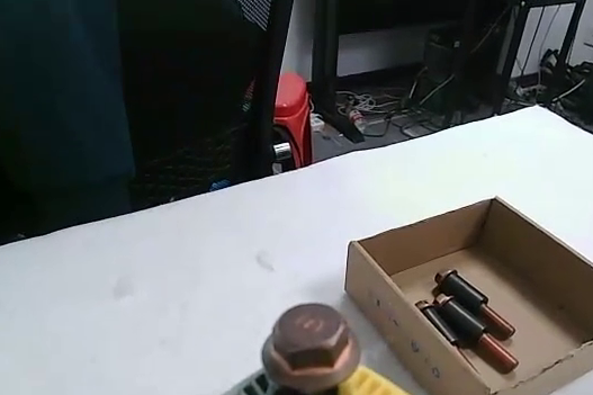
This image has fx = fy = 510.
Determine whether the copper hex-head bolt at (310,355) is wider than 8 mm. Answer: yes
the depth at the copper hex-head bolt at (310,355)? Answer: Depth: 101 mm.
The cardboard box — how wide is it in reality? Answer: I'd say 172 mm.
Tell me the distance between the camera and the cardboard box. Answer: Maybe 404 mm.
